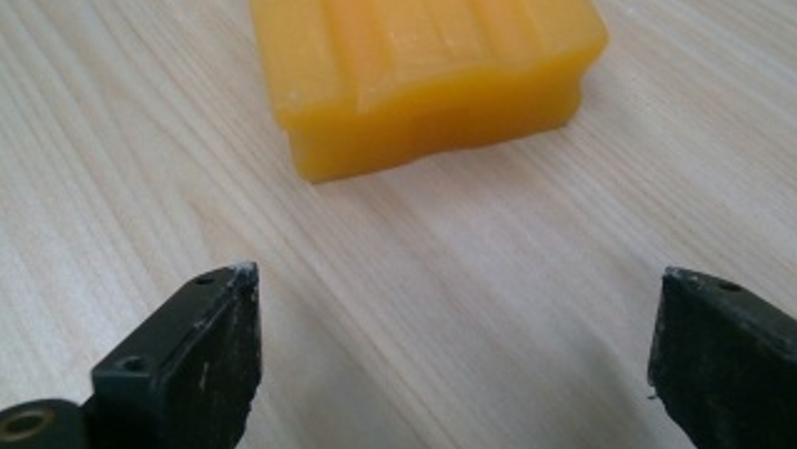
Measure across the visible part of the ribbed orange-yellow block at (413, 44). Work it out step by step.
True size ≈ 7.1 cm
Endpoints: (265, 71), (596, 11)
Size in the image = √((596 − 265)² + (71 − 11)²) = 336 px
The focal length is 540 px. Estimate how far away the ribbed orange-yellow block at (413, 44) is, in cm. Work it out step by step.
Distance from the camera = focal length × true size / size in the image = 540 × 7.1 / 336 = 11.4 cm
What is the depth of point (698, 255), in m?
0.123
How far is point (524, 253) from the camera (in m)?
0.125
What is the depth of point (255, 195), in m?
0.134
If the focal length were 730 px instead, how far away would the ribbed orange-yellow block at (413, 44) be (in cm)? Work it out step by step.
Distance from the camera = focal length × true size / size in the image = 730 × 7.1 / 336 = 15.4 cm
